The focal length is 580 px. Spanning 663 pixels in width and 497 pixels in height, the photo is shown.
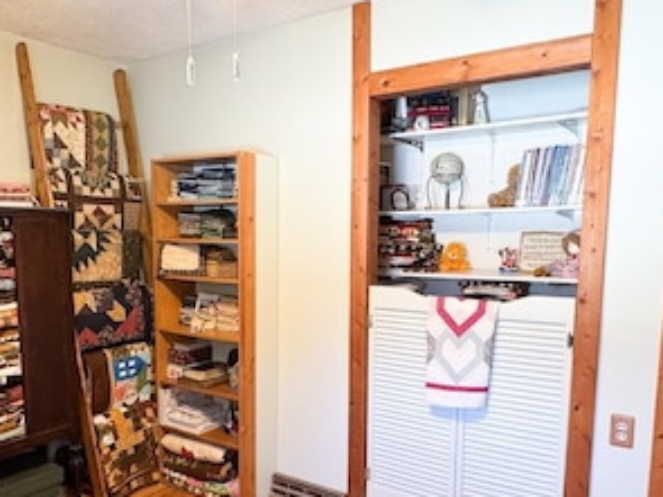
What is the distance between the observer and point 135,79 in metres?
3.62

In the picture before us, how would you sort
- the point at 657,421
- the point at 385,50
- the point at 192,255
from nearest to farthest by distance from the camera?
the point at 657,421
the point at 385,50
the point at 192,255

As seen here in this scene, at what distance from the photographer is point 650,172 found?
2153 millimetres

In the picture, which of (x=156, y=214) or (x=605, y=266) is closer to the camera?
(x=605, y=266)

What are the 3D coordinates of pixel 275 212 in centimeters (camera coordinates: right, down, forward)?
(-30, -16, 303)

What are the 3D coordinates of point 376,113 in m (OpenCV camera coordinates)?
(0.20, -0.60, 2.78)

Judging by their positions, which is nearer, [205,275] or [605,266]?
[605,266]

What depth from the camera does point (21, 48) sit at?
308cm

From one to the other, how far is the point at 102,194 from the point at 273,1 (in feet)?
4.66

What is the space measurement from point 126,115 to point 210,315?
1.33 meters

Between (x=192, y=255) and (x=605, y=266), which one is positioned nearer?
(x=605, y=266)

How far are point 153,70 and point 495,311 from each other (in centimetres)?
244

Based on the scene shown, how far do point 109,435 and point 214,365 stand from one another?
0.68m

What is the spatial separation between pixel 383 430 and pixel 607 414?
39.0 inches

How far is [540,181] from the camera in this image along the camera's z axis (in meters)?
2.55

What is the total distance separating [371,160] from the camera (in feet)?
9.01

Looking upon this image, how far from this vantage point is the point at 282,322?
120 inches

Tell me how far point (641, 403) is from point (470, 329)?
26.8 inches

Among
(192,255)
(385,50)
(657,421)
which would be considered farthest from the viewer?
(192,255)

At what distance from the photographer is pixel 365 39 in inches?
108

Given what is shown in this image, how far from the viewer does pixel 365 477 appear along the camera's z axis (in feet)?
9.04

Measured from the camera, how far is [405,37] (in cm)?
266

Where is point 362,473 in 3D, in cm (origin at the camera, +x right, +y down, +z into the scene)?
(15, 113, 276)
